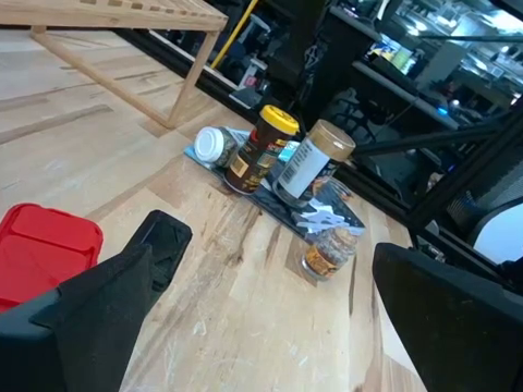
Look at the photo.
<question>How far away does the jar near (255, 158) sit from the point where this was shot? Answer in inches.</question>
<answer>Roughly 17.0 in.</answer>
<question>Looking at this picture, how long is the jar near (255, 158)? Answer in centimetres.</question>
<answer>About 11.2 cm.</answer>
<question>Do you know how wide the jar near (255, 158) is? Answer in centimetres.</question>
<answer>About 4.3 cm, judging by the image.</answer>
